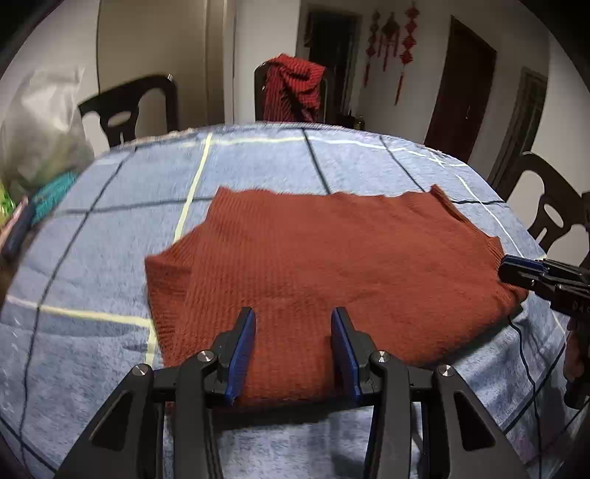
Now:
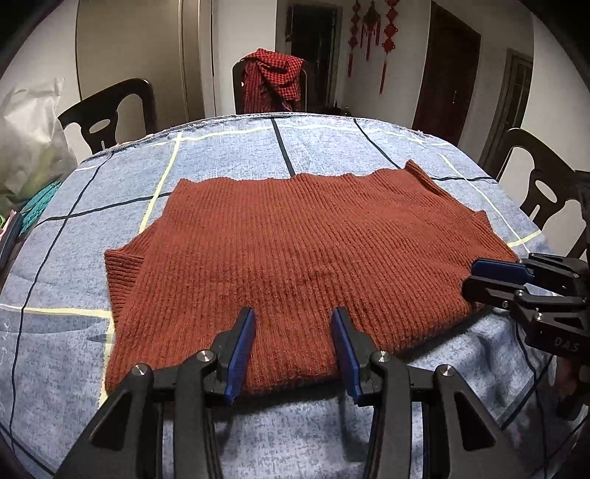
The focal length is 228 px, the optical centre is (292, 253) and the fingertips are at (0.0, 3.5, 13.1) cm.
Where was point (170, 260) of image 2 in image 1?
[220, 273]
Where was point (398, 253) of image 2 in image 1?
[428, 276]
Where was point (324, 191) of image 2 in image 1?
[361, 211]
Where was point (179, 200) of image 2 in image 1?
[222, 210]
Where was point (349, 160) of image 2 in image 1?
[377, 179]
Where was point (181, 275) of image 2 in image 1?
[234, 288]
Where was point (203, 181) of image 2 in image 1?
[244, 191]
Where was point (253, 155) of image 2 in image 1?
[287, 167]
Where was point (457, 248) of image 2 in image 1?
[475, 272]
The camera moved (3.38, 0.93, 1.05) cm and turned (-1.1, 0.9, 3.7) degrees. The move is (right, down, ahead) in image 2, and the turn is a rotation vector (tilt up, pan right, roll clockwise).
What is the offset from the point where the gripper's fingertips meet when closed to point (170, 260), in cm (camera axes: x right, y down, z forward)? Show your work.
Match in image 1: (220, 273)
Lens distortion: too large to triangulate
Depth ≈ 14.1 cm
Right of the camera ≈ -8.4 cm
Down from the camera ≈ 0.5 cm
From the fingertips = (right, down, depth) − fingertips = (-8.4, 0.5, 14.1) − (0.0, 3.5, 13.1) = (-8.4, -3.0, 1.0) cm
Between the fingers? no
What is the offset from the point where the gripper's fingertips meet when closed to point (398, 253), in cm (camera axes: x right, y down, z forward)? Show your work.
Match in image 1: (428, 276)
Lens distortion: too large to triangulate
Depth ≈ 15.5 cm
Right of the camera ≈ 7.9 cm
Down from the camera ≈ 0.0 cm
From the fingertips = (right, down, depth) − fingertips = (7.9, 0.0, 15.5) − (0.0, 3.5, 13.1) = (7.9, -3.5, 2.4) cm
Between the fingers? no
